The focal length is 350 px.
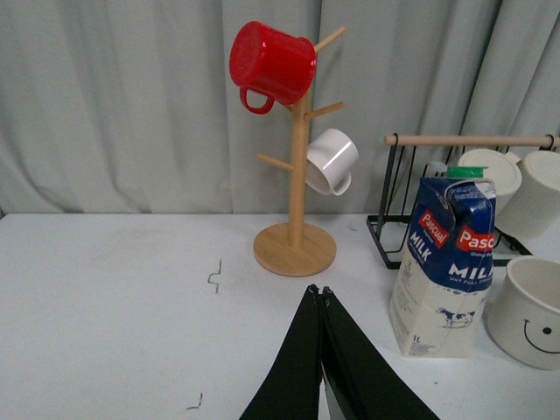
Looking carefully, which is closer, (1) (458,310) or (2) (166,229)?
(1) (458,310)

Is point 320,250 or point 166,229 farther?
point 166,229

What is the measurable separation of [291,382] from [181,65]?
478 mm

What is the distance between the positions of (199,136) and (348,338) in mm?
485

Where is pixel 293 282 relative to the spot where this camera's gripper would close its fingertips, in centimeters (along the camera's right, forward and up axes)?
(1.0, 37.6, -7.0)

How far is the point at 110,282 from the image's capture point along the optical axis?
18.50 inches

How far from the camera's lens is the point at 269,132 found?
0.515 meters

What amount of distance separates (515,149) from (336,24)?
1.016ft

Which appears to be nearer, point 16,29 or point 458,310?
point 458,310

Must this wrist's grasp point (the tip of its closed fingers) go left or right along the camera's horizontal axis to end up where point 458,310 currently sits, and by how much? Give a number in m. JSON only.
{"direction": "right", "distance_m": 0.157}

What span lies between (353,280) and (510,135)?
33.7 cm

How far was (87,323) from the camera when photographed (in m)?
0.409

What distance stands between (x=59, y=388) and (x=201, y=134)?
0.355 meters

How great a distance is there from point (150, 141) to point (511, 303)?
1.655 feet

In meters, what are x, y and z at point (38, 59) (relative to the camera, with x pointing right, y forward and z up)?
(-0.313, 0.448, 0.202)

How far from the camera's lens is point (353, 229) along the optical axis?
0.594 m

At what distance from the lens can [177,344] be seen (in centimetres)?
38.6

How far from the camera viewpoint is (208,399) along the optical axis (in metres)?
0.332

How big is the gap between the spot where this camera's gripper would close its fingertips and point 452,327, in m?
0.300

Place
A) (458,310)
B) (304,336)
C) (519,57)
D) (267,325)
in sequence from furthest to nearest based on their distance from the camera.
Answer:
(519,57), (267,325), (458,310), (304,336)

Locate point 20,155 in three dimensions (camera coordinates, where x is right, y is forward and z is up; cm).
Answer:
(-40.0, 53.4, 9.3)

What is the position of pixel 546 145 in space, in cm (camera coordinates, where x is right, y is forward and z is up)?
(37.8, 49.1, 9.9)

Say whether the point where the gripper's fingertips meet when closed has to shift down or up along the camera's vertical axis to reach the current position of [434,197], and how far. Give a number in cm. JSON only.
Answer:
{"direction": "up", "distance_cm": 3.8}

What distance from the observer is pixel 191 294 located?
0.453 meters

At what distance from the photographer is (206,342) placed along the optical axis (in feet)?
1.276

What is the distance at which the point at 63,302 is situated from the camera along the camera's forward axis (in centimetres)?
43.7

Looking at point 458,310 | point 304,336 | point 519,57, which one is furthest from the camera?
point 519,57
